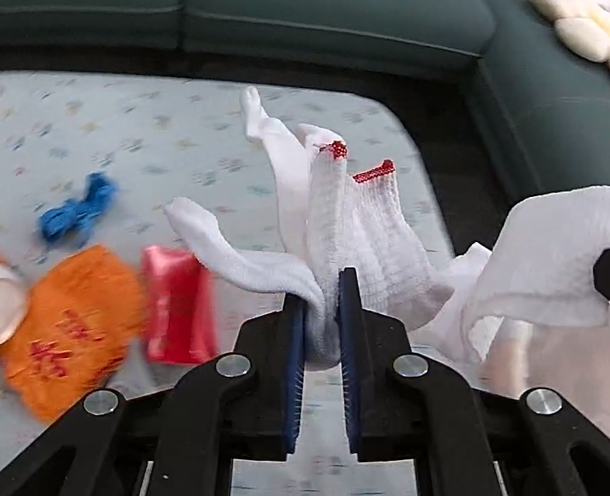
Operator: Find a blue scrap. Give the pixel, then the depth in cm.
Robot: (x=78, y=209), 31.7 cm
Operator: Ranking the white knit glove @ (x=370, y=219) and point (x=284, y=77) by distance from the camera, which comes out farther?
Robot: Farther: point (x=284, y=77)
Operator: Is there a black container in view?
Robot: no
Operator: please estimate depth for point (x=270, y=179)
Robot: 40.2 cm or so.
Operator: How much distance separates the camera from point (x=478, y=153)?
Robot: 118.3 cm.
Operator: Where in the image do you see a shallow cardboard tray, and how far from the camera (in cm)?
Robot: I can't spot any shallow cardboard tray.
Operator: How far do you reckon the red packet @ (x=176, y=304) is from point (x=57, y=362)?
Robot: Around 9.9 cm, point to point.
